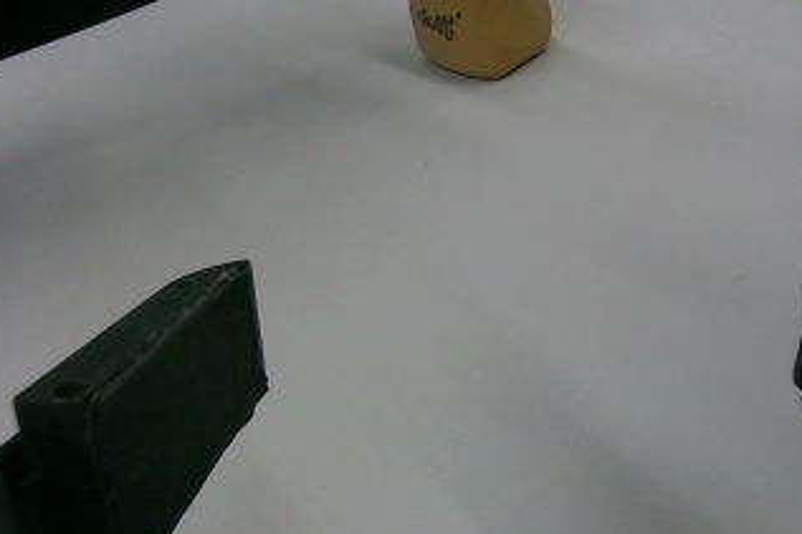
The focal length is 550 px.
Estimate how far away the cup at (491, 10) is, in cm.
30.9
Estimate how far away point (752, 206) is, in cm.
21.2
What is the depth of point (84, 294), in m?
0.238
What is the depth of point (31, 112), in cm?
38.9
